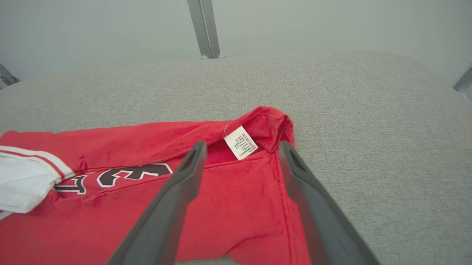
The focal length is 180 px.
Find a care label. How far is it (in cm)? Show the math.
Location: (240, 142)
Endpoints: (232, 131), (249, 155)
Apparent size = sqrt((249 - 232)**2 + (155 - 131)**2) = 29 px
Physical size ~ 3.1 cm
Distance = focal length * physical size / apparent size = 180 * 3.1 / 29 = 19.2 cm
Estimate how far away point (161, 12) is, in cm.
58.8
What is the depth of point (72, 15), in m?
0.608
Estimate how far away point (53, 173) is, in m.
0.202
